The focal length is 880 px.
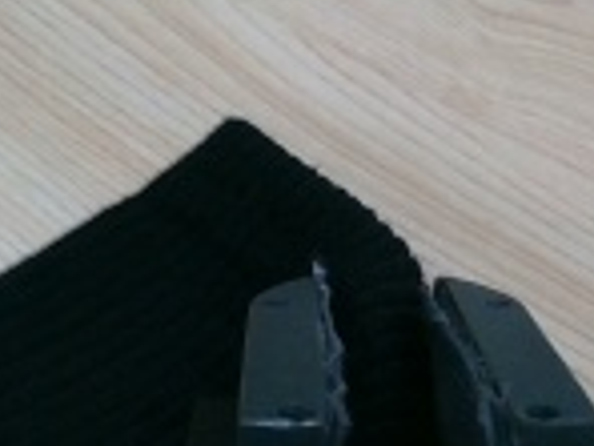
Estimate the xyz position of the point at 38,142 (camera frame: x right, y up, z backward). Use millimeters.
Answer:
(-48, 15, -164)

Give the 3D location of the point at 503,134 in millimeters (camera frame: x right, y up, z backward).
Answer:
(41, 17, -176)

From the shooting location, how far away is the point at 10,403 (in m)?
0.106

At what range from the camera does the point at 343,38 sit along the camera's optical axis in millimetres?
191

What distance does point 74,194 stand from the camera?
157mm

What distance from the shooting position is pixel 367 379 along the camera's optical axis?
9.5 cm

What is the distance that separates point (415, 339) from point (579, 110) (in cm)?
10.1

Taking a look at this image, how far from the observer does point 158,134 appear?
167mm

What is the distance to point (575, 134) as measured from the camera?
178 mm

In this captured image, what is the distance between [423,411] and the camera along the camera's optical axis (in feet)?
0.312

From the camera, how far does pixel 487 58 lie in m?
0.190

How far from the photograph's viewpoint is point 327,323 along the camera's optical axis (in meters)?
0.096

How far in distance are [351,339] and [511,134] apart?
0.091 m

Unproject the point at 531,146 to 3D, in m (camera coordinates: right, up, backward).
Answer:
(0.047, 0.015, -0.174)
